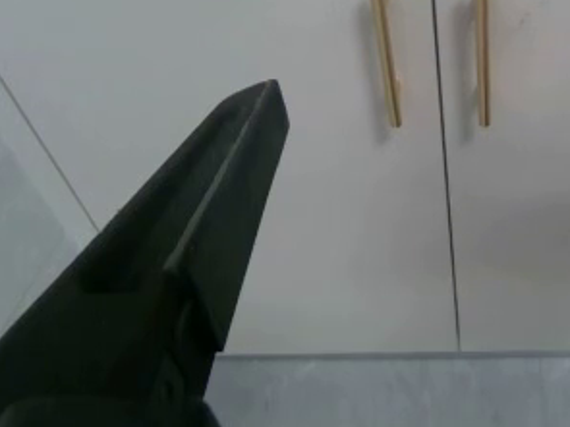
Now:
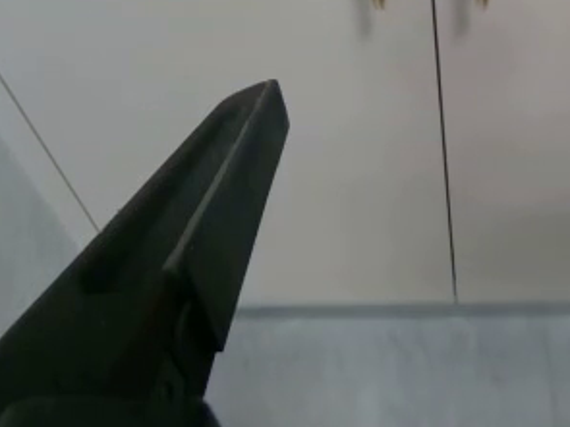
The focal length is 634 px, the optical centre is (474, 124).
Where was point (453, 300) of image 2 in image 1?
[455, 348]
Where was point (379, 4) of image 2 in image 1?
[395, 124]
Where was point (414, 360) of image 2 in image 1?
[420, 400]
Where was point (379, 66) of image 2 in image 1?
[393, 165]
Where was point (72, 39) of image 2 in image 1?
[125, 146]
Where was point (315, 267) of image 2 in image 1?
[332, 322]
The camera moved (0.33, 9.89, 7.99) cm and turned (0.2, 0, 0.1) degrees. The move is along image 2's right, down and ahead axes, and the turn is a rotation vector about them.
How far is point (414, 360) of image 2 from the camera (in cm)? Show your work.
In image 1: (420, 400)
Lens distortion: small
With the camera's turn undone = (420, 400) rotated by (-0.2, 0, -0.1) degrees = (420, 403)
Disparity in y = 403 − 360 = 43 px
Pixels from centre = 403 − 124 = 279 px
Depth = (focal length × move down − pixels from centre × move ahead) ÷ disparity = (634 × 9.89 − 279 × 7.99) ÷ 43 = (6270.26 − 2229.21) ÷ 43 = 4041.05 ÷ 43 = 94.0 cm
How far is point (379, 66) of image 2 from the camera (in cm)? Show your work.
In image 1: (393, 165)
Lens distortion: small
With the camera's turn undone = (393, 165) rotated by (-0.2, 0, -0.1) degrees = (393, 167)
Disparity in y = 167 − 66 = 101 px
Pixels from centre = 167 − 124 = 43 px
Depth = (focal length × move down − pixels from centre × move ahead) ÷ disparity = (634 × 9.89 − 43 × 7.99) ÷ 101 = (6270.26 − 343.57) ÷ 101 = 5926.69 ÷ 101 = 58.7 cm
